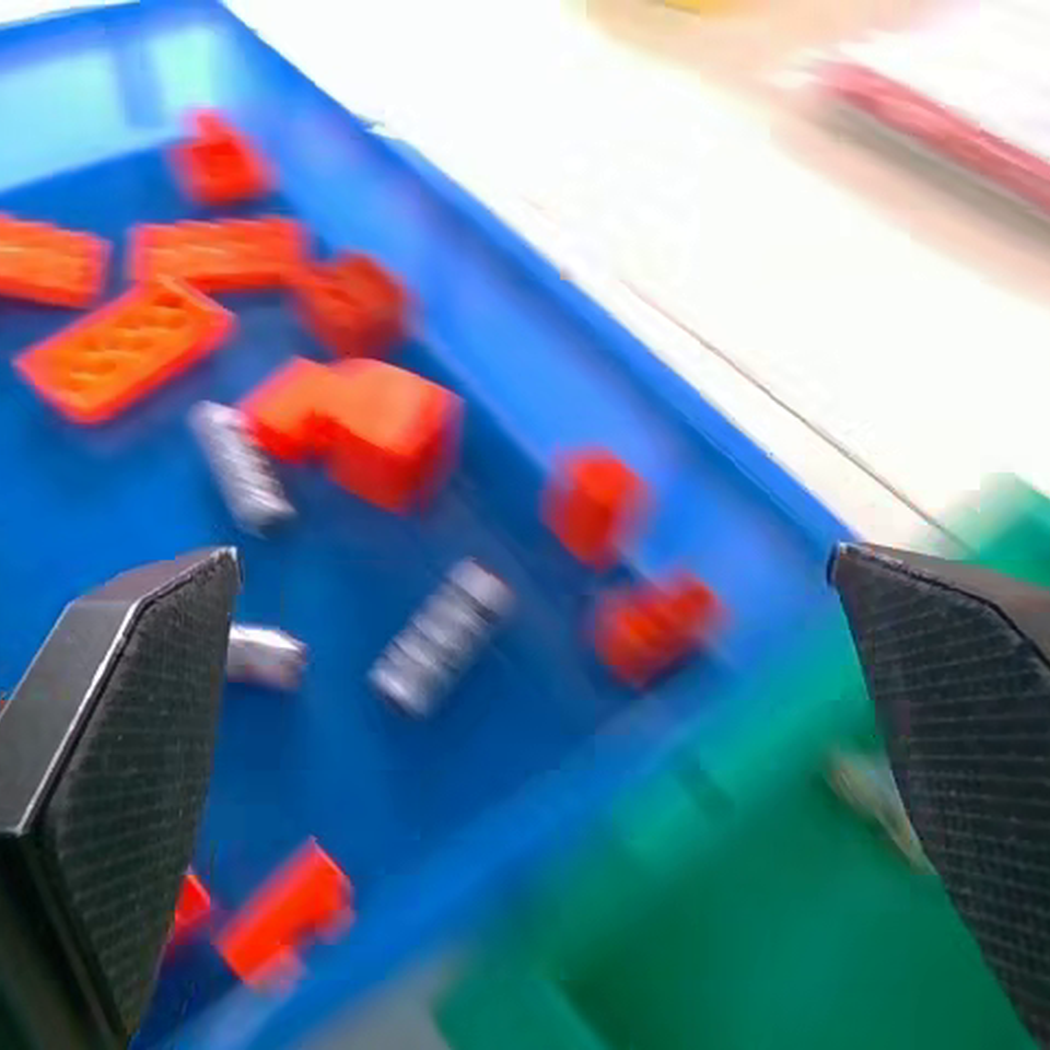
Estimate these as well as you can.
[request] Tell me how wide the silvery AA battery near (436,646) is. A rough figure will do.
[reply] It measures about 2 centimetres.
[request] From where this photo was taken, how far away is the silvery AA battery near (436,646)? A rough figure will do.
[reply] Roughly 23 centimetres from the viewpoint.
